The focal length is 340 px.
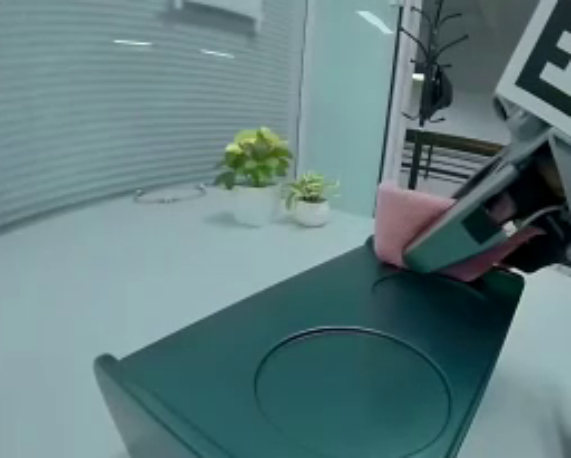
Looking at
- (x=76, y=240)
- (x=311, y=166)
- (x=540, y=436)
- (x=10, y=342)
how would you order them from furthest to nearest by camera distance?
(x=311, y=166), (x=76, y=240), (x=10, y=342), (x=540, y=436)

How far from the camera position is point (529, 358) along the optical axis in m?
0.23

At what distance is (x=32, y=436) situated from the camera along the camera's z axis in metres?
0.16

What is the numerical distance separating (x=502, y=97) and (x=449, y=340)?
4.67 inches

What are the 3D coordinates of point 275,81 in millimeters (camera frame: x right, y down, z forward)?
(-38, -506, 1198)

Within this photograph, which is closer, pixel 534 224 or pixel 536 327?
pixel 534 224

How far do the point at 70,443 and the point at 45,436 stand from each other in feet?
0.07

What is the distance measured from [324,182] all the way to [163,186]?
1.768 ft

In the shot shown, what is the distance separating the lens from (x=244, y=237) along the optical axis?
1.699 feet

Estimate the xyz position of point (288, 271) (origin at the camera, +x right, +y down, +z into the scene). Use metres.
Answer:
(0.004, 0.049, 0.398)

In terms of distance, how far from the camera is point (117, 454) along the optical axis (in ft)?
0.49

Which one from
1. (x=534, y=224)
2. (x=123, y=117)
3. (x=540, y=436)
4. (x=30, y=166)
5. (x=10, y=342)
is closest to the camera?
(x=540, y=436)

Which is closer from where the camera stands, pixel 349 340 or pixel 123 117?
pixel 349 340

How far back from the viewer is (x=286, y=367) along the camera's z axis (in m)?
0.13

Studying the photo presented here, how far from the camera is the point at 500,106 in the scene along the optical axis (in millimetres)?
189

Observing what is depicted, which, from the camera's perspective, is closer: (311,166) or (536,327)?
(536,327)

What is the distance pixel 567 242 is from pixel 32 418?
1.171 ft

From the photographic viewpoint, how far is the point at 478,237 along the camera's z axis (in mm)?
181

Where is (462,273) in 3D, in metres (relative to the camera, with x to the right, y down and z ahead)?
(0.121, 0.025, 0.213)

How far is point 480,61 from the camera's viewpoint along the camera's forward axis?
11.707 ft

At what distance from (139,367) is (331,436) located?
0.09 meters

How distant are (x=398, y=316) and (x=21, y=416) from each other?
250 millimetres

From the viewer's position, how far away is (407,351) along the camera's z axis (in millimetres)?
141
